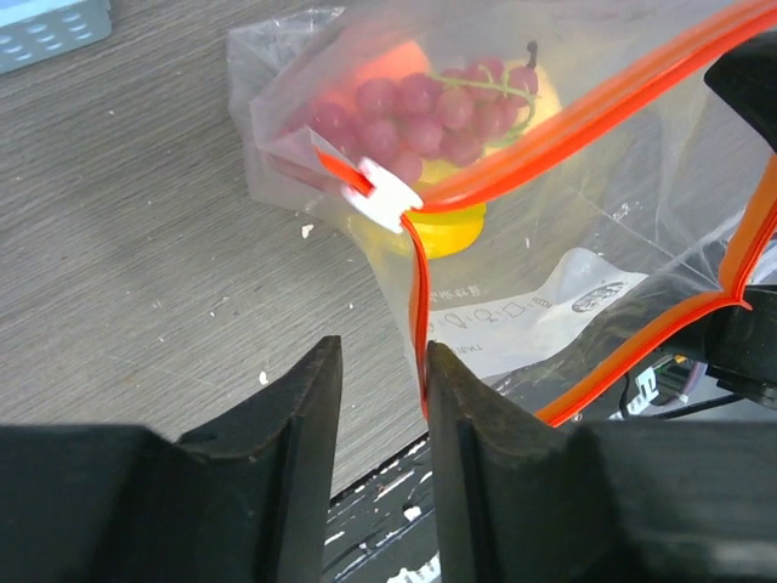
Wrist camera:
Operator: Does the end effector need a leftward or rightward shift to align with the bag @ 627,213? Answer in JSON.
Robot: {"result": "right"}
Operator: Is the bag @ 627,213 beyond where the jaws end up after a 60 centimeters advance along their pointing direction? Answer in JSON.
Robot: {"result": false}
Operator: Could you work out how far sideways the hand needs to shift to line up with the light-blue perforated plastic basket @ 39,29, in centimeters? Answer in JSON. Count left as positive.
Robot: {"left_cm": 15.2}
